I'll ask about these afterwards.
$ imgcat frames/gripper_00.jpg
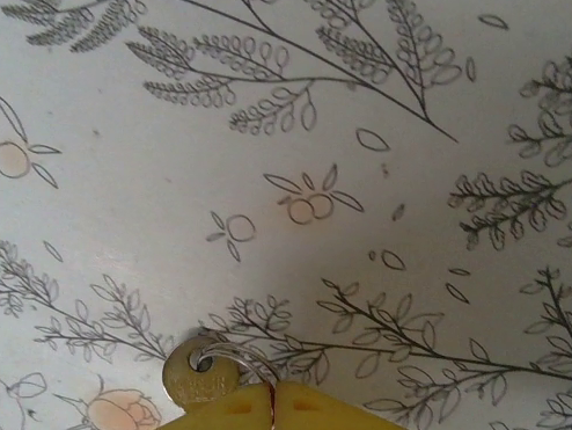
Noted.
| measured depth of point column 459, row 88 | 3.2 in |
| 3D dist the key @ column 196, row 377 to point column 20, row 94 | 2.8 in |
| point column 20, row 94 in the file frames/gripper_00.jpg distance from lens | 3.6 in |
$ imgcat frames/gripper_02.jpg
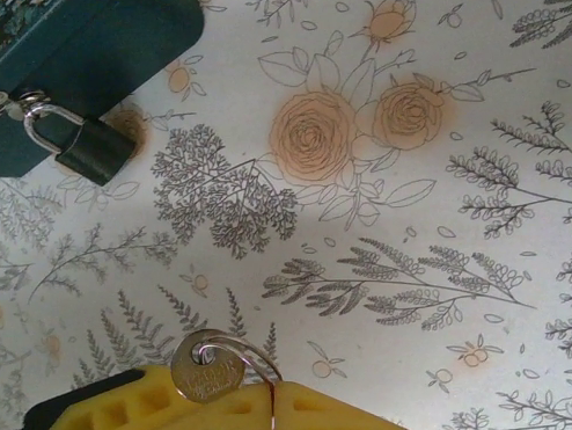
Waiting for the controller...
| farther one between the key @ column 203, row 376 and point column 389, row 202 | point column 389, row 202 |
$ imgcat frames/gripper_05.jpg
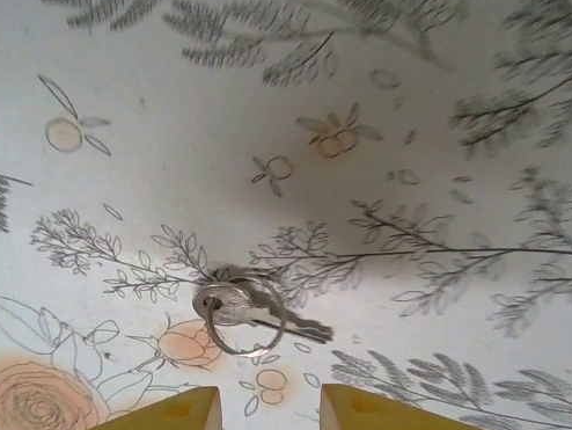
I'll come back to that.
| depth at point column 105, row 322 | 4.9 in |
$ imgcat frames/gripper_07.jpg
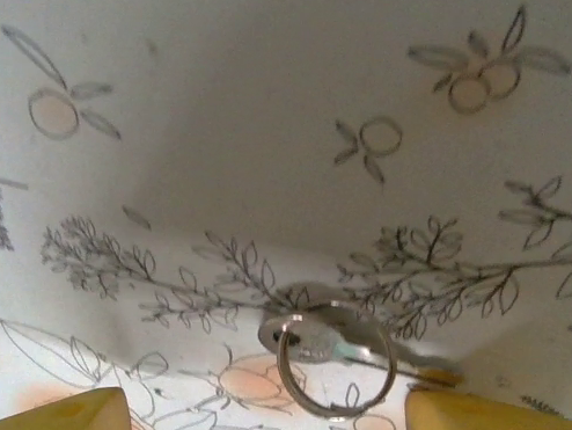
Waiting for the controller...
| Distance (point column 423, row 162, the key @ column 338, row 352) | 1.6 in |
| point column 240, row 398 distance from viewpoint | 3.9 in |
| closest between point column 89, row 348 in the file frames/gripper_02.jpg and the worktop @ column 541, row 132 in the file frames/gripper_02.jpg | the worktop @ column 541, row 132 in the file frames/gripper_02.jpg |
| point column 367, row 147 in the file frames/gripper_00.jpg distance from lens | 3.4 in |
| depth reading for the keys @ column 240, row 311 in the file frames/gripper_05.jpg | 4.9 in |
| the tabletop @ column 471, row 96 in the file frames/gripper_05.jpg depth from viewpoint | 4.1 in |
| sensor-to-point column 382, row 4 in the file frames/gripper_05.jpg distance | 3.8 in |
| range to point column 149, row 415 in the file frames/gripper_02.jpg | 5.4 in |
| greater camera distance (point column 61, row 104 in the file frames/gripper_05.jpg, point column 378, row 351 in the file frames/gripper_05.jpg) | point column 378, row 351 in the file frames/gripper_05.jpg |
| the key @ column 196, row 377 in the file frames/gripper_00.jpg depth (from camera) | 3.9 in |
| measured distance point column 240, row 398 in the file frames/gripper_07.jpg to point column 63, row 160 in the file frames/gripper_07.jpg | 2.4 in |
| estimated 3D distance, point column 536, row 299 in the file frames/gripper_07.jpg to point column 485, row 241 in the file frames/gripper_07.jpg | 0.6 in |
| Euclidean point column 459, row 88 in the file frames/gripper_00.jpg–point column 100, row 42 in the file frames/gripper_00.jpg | 2.7 in |
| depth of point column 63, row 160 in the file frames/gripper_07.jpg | 3.0 in |
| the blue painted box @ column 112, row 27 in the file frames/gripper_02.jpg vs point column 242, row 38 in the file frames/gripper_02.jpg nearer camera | the blue painted box @ column 112, row 27 in the file frames/gripper_02.jpg |
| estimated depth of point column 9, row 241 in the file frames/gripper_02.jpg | 11.4 in |
